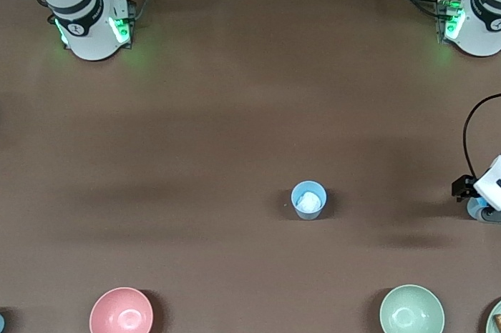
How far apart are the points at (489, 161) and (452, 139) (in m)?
0.103
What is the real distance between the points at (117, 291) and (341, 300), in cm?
49.2
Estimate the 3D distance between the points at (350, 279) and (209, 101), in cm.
58.5
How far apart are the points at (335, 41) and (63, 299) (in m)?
0.946
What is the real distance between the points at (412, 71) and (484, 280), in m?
0.572
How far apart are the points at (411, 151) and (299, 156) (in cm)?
28.3
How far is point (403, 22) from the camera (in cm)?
130.6
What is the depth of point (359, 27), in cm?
129.5
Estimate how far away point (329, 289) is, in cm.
105.2
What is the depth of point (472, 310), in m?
1.027
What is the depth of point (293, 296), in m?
1.048
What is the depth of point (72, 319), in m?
1.044
